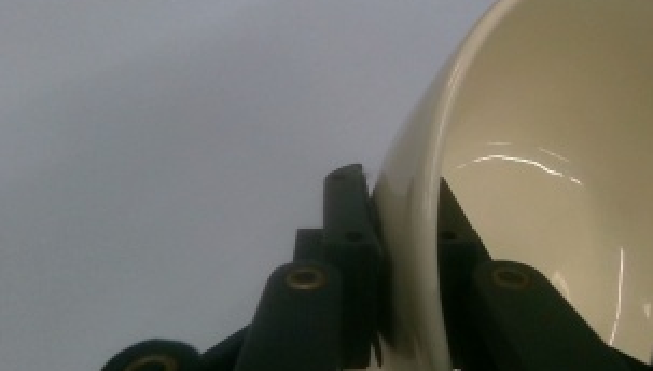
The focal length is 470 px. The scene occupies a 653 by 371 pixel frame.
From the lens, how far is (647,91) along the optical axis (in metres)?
0.113

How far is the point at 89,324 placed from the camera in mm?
146

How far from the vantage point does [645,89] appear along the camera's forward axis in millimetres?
113

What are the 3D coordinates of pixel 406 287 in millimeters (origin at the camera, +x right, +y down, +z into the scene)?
(12, 15, 70)

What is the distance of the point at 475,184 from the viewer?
0.139 m

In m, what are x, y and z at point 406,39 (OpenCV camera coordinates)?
(0.043, -0.078, 0.248)

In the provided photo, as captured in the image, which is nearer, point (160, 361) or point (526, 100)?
point (160, 361)

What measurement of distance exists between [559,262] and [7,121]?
0.602ft

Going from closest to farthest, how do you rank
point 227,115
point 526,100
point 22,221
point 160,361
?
point 160,361
point 526,100
point 22,221
point 227,115

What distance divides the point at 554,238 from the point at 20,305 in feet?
0.528

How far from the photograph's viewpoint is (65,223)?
0.154m

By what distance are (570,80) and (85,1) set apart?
17.9 cm

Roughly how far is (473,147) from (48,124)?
143 millimetres

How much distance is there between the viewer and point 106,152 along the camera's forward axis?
16.8cm

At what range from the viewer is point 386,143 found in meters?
0.216

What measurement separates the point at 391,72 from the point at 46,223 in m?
0.164

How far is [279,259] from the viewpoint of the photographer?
17.5 centimetres

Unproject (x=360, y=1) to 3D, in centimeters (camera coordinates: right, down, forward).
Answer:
(1.9, -9.8, 24.6)

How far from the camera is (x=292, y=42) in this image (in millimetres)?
218

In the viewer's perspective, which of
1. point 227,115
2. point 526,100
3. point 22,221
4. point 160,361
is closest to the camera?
point 160,361

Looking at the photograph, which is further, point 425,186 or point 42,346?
point 42,346

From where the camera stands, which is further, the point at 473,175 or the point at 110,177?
the point at 110,177

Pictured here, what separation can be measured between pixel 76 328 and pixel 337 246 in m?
0.111
